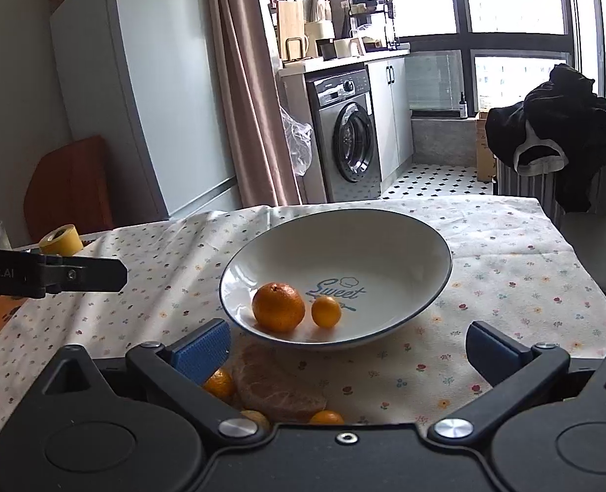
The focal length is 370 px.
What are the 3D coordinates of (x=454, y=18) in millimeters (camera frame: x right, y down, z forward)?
(1047, -1647, 2106)

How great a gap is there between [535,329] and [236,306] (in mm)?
244

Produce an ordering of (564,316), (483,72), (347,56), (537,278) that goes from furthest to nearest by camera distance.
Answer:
(483,72) > (347,56) > (537,278) > (564,316)

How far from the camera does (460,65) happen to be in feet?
7.48

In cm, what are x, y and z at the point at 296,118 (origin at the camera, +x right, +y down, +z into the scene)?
(-3.8, -58.0, 160.7)

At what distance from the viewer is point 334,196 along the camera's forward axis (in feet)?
6.02

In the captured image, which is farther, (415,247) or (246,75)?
(246,75)

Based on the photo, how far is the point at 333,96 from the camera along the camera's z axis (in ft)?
5.49

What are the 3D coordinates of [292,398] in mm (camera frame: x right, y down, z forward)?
(-9, 99, 225)

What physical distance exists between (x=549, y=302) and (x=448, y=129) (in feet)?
8.26

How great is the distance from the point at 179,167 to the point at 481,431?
1146 millimetres

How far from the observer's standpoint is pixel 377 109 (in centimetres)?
211.8

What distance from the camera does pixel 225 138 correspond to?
122.3 cm

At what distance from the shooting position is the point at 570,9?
1515mm

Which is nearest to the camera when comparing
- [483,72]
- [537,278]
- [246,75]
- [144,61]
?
[537,278]

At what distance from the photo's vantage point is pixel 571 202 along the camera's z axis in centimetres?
91.2

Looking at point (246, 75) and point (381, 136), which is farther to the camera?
point (381, 136)

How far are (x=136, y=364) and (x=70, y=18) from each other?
4.520ft

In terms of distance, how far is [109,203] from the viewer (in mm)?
1102

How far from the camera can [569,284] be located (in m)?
0.27

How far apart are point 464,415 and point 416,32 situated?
2.92 meters

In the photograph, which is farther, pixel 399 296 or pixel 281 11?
pixel 281 11

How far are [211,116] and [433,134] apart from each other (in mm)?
1943
